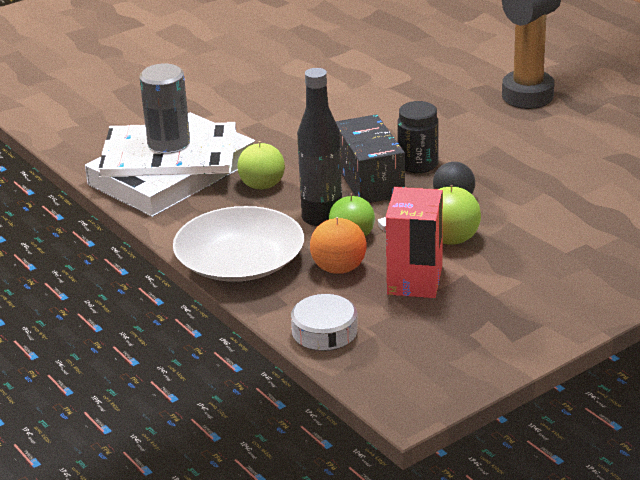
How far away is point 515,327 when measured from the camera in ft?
6.228

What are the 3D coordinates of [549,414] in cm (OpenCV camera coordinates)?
(48.6, 37.0, 312.0)

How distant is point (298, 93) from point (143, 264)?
129.4cm

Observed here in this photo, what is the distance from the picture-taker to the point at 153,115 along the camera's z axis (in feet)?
7.178

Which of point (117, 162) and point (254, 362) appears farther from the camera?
point (254, 362)

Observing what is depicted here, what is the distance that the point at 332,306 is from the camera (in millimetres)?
1893

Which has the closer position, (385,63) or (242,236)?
(242,236)

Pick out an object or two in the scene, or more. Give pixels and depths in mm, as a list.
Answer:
- jar [419,136]: 2199 mm

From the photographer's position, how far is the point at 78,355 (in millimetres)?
3363

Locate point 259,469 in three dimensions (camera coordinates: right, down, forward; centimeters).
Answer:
(-12.4, 46.9, 301.0)

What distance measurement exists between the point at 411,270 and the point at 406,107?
0.363 m

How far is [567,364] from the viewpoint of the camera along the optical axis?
6.012 ft

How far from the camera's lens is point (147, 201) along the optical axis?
2159 mm

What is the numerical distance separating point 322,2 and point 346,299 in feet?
3.406

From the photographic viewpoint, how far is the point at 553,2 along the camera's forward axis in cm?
232.8

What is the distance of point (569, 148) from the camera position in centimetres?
228.7

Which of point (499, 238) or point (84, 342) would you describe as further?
point (84, 342)

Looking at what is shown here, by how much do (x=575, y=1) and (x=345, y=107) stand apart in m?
0.588
